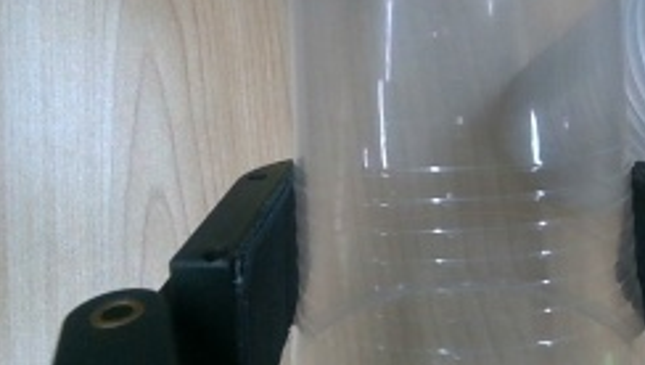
1. what depth is the spot at (128, 197) at
I need it in mm. No need to be exact.
Roughly 208mm.
2. Distance, the spot at (114, 99) to the spot at (146, 115), in mm? No need to be exact.
About 12mm.
3. Estimate depth: the spot at (122, 70). I need it in mm. No need to be exact.
About 215mm.
4. How far from the camera would you say the spot at (146, 234) is, in mm? No need to be exact.
It's 206mm away.
5. Find the distance between the spot at (186, 157) and the camera. I need it in mm. No need to be exact.
It's about 212mm away.
6. Estimate the camera's range to the spot at (114, 99). I need it in mm. No need to be exact.
Roughly 213mm.
7. The spot at (11, 305) is how far from the camera, in mm? No need to be exact.
The camera is 199mm from the spot at (11, 305).
